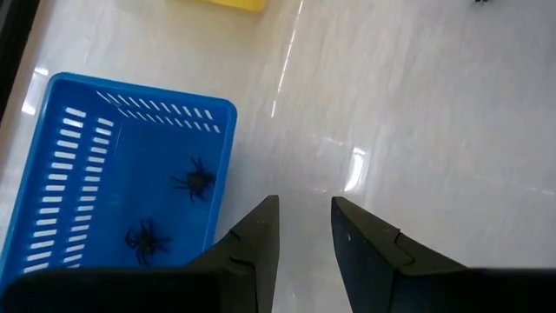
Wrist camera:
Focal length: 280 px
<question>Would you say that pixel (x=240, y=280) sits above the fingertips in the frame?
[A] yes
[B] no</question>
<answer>[B]</answer>
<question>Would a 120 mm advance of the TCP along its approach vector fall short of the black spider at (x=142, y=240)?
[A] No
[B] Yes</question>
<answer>[A]</answer>
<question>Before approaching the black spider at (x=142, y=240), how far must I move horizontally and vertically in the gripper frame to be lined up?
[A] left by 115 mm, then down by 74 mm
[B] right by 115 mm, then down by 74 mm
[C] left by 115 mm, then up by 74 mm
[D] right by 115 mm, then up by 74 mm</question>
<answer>[A]</answer>
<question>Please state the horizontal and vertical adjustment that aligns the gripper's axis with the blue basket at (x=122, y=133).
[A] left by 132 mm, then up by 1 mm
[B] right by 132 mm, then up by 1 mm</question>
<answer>[A]</answer>
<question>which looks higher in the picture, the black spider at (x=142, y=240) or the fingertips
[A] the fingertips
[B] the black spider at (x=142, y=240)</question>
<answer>[A]</answer>
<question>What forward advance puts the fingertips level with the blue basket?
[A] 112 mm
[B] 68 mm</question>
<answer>[A]</answer>
